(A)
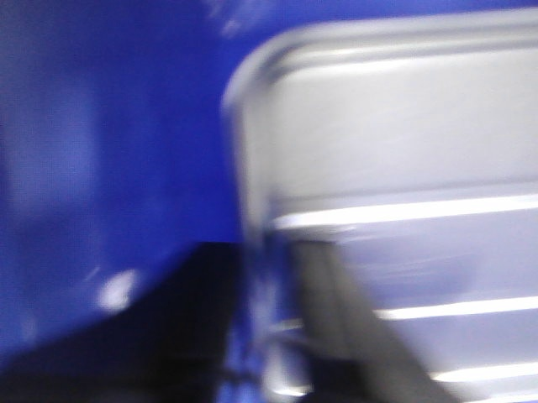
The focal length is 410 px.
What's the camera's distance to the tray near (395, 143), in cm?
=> 12.3
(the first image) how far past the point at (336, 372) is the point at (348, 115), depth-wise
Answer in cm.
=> 5.5
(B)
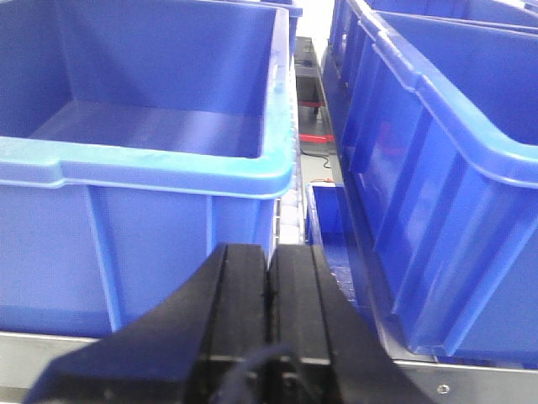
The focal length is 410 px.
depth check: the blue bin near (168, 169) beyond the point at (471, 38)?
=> no
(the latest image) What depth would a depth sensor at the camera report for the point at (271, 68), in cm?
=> 35.3
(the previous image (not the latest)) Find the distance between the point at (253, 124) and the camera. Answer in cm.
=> 12.3
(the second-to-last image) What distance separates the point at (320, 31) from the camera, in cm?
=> 11.5
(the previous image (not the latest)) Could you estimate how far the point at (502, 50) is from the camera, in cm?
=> 11.8
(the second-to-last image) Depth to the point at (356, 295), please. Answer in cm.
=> 9.1
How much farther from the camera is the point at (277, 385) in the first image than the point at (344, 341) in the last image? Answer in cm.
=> 6.4
